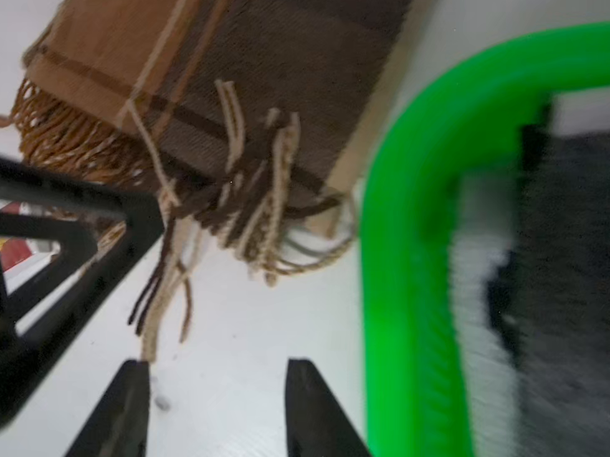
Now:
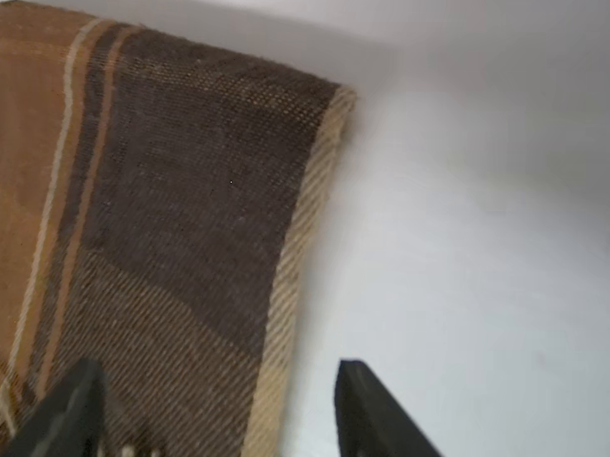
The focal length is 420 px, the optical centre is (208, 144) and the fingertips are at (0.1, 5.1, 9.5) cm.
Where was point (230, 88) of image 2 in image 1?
out of view
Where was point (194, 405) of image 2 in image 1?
[332, 80]
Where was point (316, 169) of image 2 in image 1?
out of view
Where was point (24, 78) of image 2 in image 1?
out of view
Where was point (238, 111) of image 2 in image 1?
out of view
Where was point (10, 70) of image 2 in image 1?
out of view
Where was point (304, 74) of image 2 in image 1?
out of view
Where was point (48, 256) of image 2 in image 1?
[195, 0]
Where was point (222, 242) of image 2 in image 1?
out of view
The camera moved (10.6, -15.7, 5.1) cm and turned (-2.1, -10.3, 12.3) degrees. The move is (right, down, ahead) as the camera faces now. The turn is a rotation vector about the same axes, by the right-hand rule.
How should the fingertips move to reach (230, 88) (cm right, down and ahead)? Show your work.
In image 1: out of view, so can't triangulate
Estimated depth ≈ 16.2 cm
Right of the camera ≈ 0.9 cm
Down from the camera ≈ -2.0 cm
From the fingertips = (right, down, depth) − fingertips = (0.9, -2.0, 16.2) − (0.1, 5.1, 9.5) = (0.8, -7.1, 6.7) cm
Would closing now pinch that exact spot? no
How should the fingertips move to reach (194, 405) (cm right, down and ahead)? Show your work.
In image 1: (332, 80)
Lens distortion: small
With the camera's turn undone = (332, 80) rotated by (2.1, 10.3, -12.3) degrees = (400, 24)
Shift in y = 24 − 405 = -381 px
Pixels from centre = 24 − 144 = -120 px
Depth = (focal length × move down − pixels from centre × move ahead) ÷ shift = (420 × (-15.7) − (-120) × 5.1) ÷ (-381) = (-6594 − (-612)) ÷ (-381) = -5982 ÷ (-381) = 15.7 cm
Right of the camera ≈ -0.5 cm
Down from the camera ≈ 9.1 cm
From the fingertips = (right, down, depth) − fingertips = (-0.5, 9.1, 15.7) − (0.1, 5.1, 9.5) = (-0.6, 4.0, 6.2) cm
Would closing now pinch that exact spot? no
